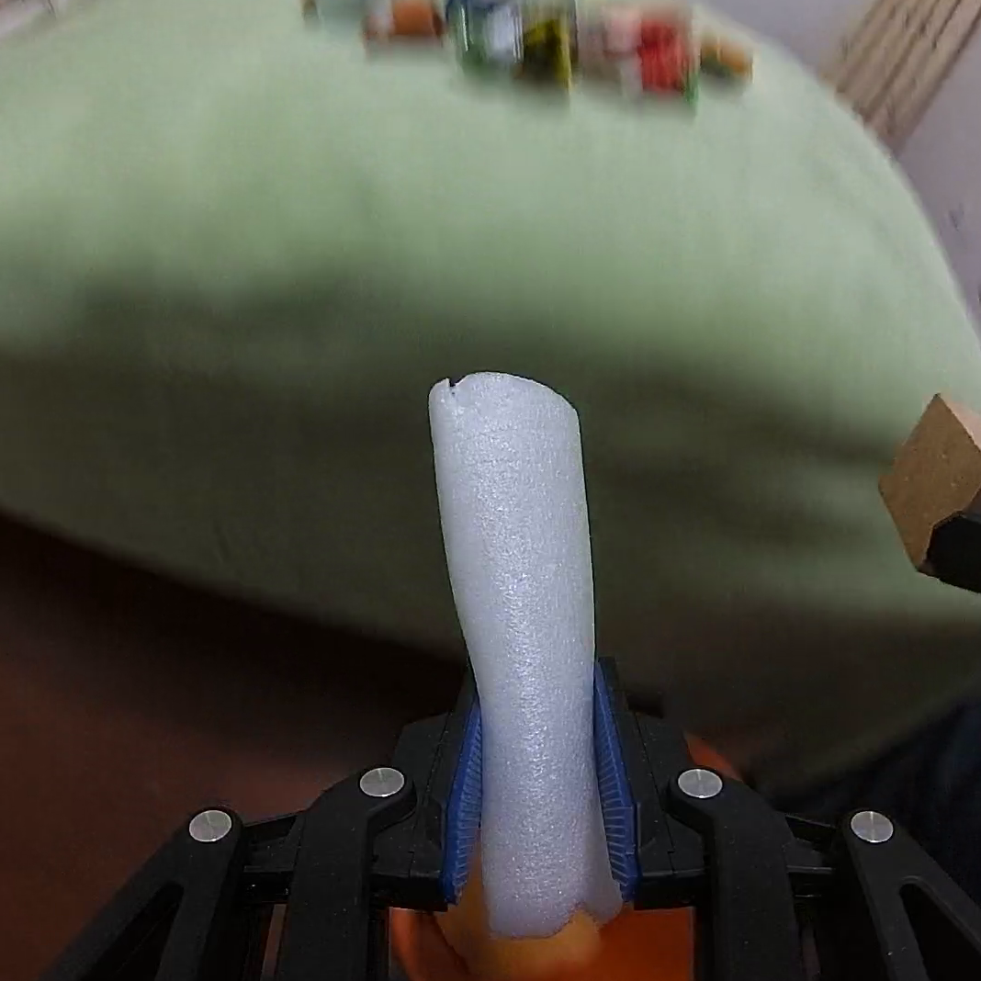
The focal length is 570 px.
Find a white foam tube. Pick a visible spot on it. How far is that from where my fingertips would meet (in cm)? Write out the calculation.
Where the fingertips would meet: at (543, 691), depth ≈ 13.1 cm
White foam tube: at (506, 436), depth ≈ 11.6 cm
Ahead = object depth − fingertip depth = 11.6 − 13.1 = -1.5 cm
Right of the fingertips ≈ -0.8 cm
Down from the fingertips ≈ -5.7 cm
Total distance = √(ahead² + right² + down²) = √((-1.5)² + (-0.8)² + (-5.7)²) = 5.9 cm
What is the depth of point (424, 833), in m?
0.070
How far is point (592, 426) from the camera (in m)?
0.180
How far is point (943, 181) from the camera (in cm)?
136.6
